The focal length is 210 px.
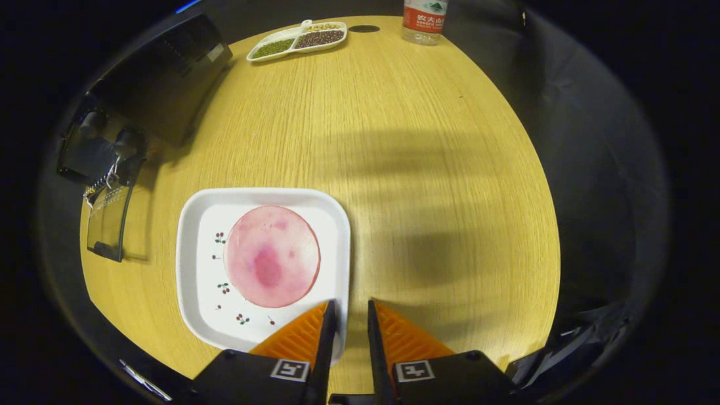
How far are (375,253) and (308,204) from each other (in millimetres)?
63

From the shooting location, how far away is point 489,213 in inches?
5.80

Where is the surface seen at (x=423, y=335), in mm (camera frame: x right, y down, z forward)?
(34, 81, 88)

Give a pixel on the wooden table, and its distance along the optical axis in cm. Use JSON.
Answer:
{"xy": [430, 174], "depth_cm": 15.9}

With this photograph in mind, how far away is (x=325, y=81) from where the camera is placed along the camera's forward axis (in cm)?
19.7

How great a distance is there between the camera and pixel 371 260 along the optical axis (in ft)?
0.474

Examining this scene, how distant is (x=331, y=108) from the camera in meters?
0.182

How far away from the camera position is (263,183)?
6.40 inches

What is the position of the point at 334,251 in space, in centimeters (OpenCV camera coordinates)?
(-1.8, 3.9, 14.4)

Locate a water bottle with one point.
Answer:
(424,10)

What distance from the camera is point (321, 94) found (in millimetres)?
189

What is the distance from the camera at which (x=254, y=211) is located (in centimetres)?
15.2

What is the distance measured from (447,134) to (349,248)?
0.457ft

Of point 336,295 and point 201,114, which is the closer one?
point 336,295

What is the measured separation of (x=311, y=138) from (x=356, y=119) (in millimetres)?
44

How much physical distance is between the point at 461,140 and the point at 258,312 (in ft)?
0.781

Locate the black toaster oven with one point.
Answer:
(159, 83)

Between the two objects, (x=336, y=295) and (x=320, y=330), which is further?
(x=336, y=295)

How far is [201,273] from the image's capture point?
0.138 m

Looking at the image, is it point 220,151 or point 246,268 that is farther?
point 220,151

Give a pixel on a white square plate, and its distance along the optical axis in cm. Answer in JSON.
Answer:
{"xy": [201, 261], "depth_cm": 14.1}
